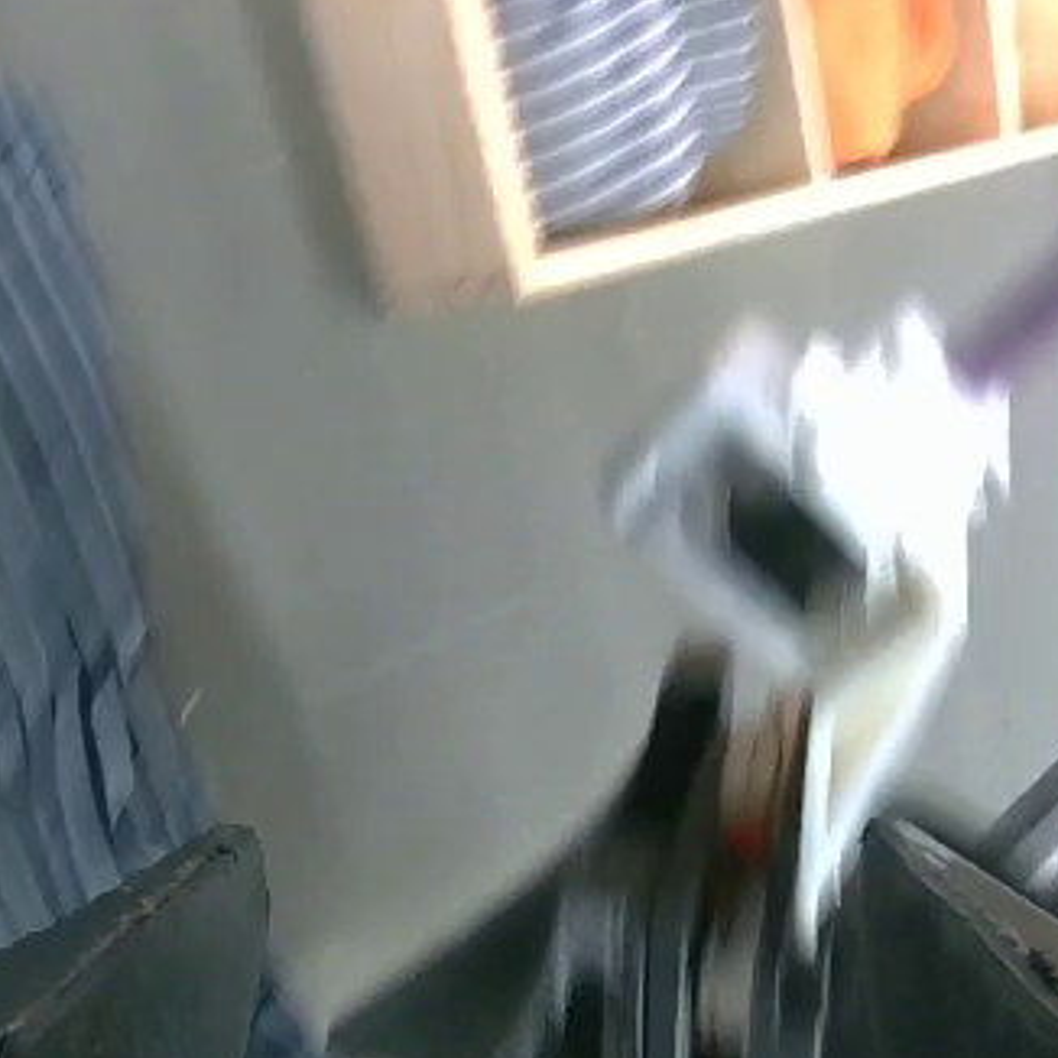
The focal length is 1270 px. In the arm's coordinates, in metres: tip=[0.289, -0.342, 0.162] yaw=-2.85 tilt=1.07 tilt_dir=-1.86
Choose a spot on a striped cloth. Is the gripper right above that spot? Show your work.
Striped cloth: at (631, 8)
Where the gripper would land: (54, 764)
Offset right in the image ≈ 0.105 m
Offset up in the image ≈ 0.162 m
Image right, in the arm's axes = (cos(yaw), sin(yaw)) = (cos(-2.85), sin(-2.85)) = (-0.958, -0.287)
Image up, in the arm's axes = (-sin(yaw), cos(yaw)) = (0.287, -0.958)
Move = offset right × image right + offset up × image up = 0.105 × (-0.958, -0.287) + 0.162 × (0.287, -0.958) = (-0.054, -0.185) m
New position = tip + move = (0.289, -0.342) + (-0.054, -0.185) = (0.235, -0.527) m
Length of the move = √((-0.054)² + (-0.185)²) = 0.193 m
Lined up (within 0.02 m)? 0.193 ≥ 0.02, so no
